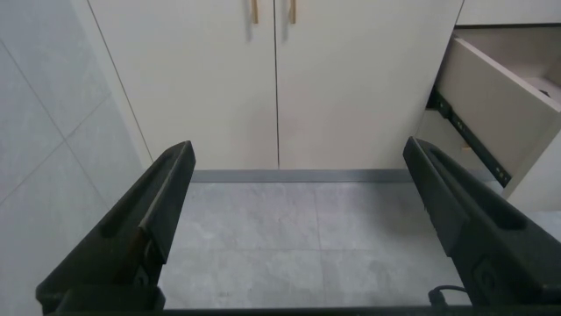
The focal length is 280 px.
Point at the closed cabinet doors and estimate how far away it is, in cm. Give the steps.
Location: (262, 79)
Opposite edges: (122, 84), (275, 84)
Apparent size = 275 - 122 = 153 px
Physical size ≈ 40.5 cm
Distance = focal length * physical size / apparent size = 280 * 40.5 / 153 = 74.1 cm
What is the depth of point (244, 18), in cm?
64.0
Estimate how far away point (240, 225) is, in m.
0.912
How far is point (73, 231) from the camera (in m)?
0.609
